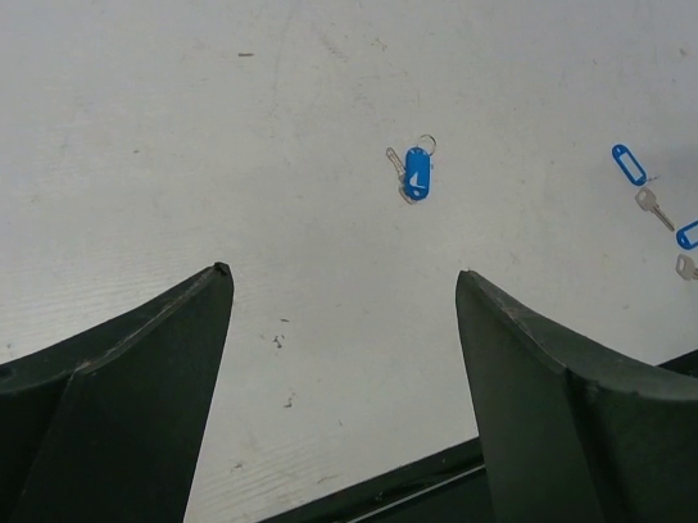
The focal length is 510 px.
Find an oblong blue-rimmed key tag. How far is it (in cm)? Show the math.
Position in the image: (621, 154)
Opposite edges: (615, 145), (643, 183)
Apparent size = sqrt((643 - 615)^2 + (183 - 145)^2) = 47 px
Real size: about 4.8 cm
Depth = focal length * real size / apparent size = 510 * 4.8 / 47 = 52.1 cm
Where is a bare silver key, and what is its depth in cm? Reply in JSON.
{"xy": [687, 269], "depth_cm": 49.9}
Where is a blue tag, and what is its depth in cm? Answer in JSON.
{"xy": [418, 160], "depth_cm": 43.7}
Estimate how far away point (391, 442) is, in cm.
36.3
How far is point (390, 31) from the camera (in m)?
0.48
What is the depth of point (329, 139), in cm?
42.1
